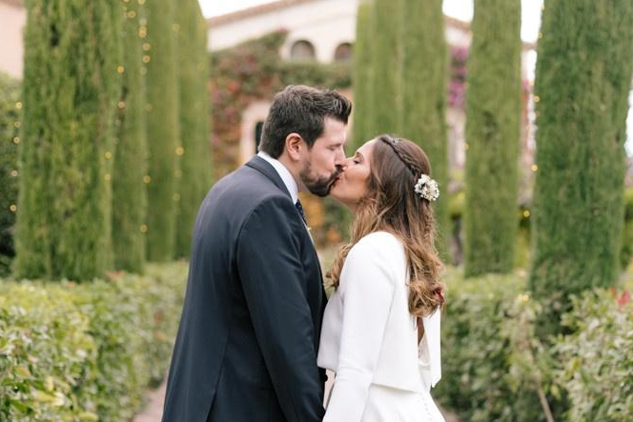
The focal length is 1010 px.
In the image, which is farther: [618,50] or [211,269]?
[618,50]

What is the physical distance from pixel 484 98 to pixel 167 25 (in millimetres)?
5701

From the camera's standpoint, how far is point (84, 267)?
803 cm

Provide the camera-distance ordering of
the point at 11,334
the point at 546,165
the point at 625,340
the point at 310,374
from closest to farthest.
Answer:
1. the point at 310,374
2. the point at 11,334
3. the point at 625,340
4. the point at 546,165

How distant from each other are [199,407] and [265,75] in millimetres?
30595

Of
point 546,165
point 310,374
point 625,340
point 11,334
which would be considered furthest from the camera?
point 546,165

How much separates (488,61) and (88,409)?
6395 mm

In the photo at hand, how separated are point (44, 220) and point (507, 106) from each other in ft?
17.2

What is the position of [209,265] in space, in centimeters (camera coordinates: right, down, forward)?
(-31, 16, 290)

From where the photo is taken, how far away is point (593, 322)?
578 centimetres

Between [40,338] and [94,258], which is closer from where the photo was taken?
[40,338]

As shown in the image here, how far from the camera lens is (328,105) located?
300cm

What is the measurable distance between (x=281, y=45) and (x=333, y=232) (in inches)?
289

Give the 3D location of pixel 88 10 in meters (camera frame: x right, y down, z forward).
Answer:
(-1.84, -1.62, 8.19)

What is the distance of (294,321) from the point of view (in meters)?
2.73

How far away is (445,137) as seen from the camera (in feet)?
46.9

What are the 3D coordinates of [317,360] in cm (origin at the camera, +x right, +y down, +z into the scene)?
(0, 44, 292)

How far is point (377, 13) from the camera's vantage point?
20369 millimetres

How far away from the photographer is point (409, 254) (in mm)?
3019

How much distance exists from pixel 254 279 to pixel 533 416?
4.87 meters

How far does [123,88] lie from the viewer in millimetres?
10952

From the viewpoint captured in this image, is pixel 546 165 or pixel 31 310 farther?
pixel 546 165

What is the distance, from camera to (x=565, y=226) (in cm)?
698
